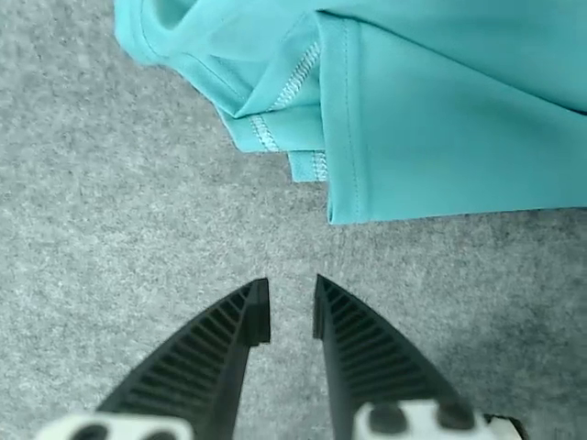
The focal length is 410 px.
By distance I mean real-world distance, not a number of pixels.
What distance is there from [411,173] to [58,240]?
0.190 metres

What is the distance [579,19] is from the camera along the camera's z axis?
0.580ft

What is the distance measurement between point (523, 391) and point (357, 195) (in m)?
0.151

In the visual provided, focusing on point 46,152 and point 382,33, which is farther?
point 46,152

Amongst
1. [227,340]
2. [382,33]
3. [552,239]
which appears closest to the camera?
[227,340]

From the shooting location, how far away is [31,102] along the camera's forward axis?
212 millimetres

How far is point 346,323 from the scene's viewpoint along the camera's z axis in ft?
0.360

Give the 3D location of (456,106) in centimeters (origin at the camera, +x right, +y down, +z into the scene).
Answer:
(7.1, -5.0, 18.1)

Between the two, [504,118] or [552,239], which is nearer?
[504,118]

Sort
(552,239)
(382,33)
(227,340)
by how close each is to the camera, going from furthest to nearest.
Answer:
(552,239), (382,33), (227,340)

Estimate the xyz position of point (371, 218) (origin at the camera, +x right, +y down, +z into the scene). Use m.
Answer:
(0.037, -0.001, 0.192)

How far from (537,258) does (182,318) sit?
7.56 inches

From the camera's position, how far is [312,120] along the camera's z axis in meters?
0.186

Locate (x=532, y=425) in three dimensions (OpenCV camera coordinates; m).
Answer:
(0.136, 0.116, 0.235)

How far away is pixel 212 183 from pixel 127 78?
65mm

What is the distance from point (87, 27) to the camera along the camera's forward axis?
0.201 metres

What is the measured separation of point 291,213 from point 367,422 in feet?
0.485

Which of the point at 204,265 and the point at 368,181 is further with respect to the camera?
the point at 204,265

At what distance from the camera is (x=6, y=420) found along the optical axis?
261 millimetres

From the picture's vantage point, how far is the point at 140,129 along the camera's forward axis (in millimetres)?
212

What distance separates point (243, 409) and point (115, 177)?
15.1cm

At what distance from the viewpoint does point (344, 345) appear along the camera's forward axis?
0.101m

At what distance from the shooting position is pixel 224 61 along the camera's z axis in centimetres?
19.3
